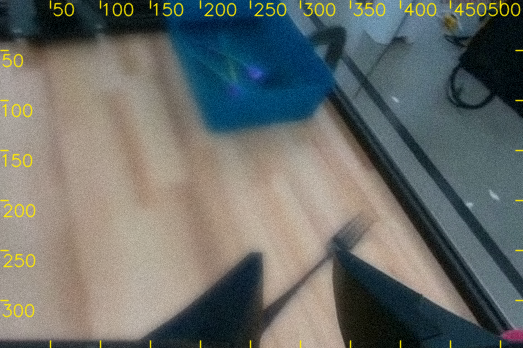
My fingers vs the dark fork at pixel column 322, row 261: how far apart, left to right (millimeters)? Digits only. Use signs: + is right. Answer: 51
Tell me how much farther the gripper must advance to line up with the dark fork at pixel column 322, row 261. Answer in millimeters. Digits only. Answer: 265
